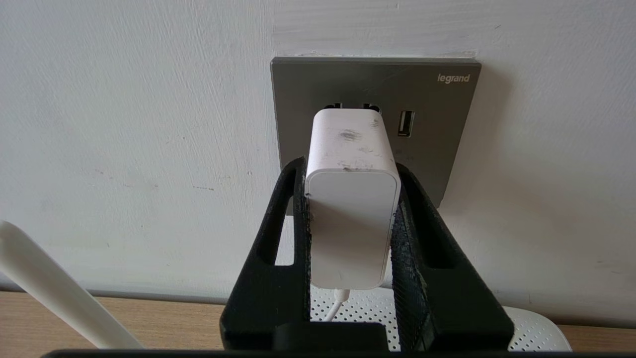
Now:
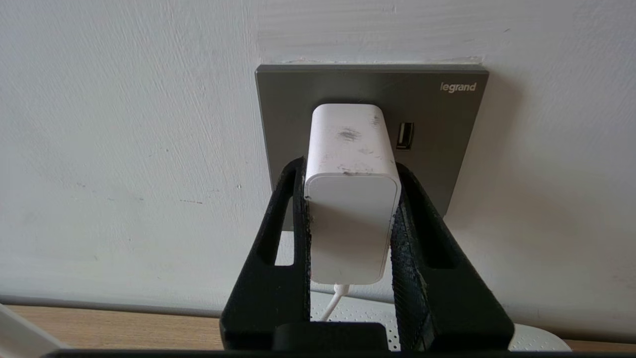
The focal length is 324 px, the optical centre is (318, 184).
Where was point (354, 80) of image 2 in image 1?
[359, 71]
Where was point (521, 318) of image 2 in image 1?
[513, 303]
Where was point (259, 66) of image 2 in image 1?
[274, 59]
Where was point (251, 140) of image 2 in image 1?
[263, 128]
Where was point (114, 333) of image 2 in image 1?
[124, 319]
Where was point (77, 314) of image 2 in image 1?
[87, 301]
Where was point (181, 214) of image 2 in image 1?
[193, 200]
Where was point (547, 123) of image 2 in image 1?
[535, 113]
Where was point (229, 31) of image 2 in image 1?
[247, 26]
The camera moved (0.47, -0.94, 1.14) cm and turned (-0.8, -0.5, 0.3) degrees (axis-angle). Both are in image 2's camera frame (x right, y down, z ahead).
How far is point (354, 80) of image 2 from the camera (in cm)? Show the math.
In image 1: (359, 71)
Lens distortion: small
Without the rotation = (359, 71) rotated by (0.8, 0.5, -0.3) degrees = (361, 66)
Shift in y = 66 - 80 = -14 px
Pixels from centre = 66 - 184 = -118 px
Depth = (focal length × move down - pixels from centre × move ahead) / shift = (324 × (-0.94) - (-118) × 1.14) / (-14) = (-304.56 - (-134.52)) / (-14) = -170.04 / (-14) = 12.1 cm
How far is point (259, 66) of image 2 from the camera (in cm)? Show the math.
In image 1: (274, 59)
Lens distortion: small
Without the rotation = (274, 59) rotated by (0.8, 0.5, -0.3) degrees = (276, 54)
Shift in x = 276 - 259 = 17 px
Pixels from centre = 276 - 318 = -42 px
Depth = (focal length × move right - pixels from centre × move ahead) / shift = (324 × 0.47 - (-42) × 1.14) / 17 = (152.28 - (-47.88)) / 17 = 200.16 / 17 = 11.8 cm
